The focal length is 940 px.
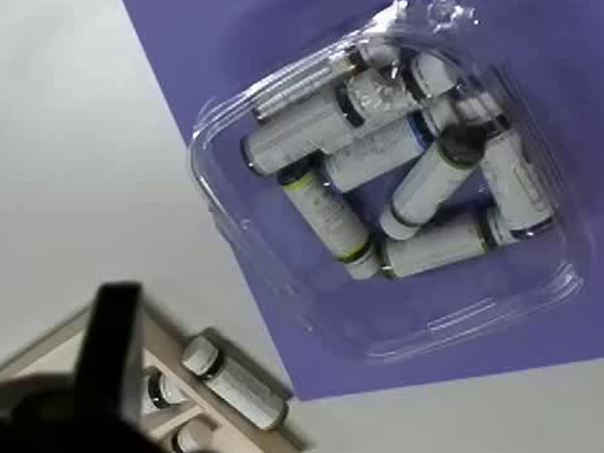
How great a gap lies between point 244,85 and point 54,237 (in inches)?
6.58

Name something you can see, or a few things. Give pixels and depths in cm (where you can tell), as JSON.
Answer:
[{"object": "purple mat", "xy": [591, 70], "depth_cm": 48.3}, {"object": "clear plastic tray", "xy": [388, 344]}]

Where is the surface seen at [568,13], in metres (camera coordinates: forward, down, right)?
(0.468, -0.103, 0.128)

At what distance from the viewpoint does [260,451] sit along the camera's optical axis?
639mm

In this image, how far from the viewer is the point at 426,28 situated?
47.3 cm

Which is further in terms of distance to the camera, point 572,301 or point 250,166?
point 572,301

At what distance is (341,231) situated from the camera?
527 millimetres

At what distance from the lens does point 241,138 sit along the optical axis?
1.719 ft

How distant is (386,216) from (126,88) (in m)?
0.160

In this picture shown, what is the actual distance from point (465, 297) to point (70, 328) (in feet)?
0.847

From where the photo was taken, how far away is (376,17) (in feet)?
1.561

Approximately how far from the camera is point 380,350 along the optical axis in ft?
1.987

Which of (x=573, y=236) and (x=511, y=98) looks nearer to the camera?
(x=511, y=98)

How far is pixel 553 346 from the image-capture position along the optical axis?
589mm

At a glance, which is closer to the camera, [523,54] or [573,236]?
[523,54]

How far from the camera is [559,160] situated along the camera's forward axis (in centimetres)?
51.4

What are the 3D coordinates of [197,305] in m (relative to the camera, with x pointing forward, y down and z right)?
(0.602, 0.051, -0.067)

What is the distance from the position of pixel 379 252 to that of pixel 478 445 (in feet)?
0.610
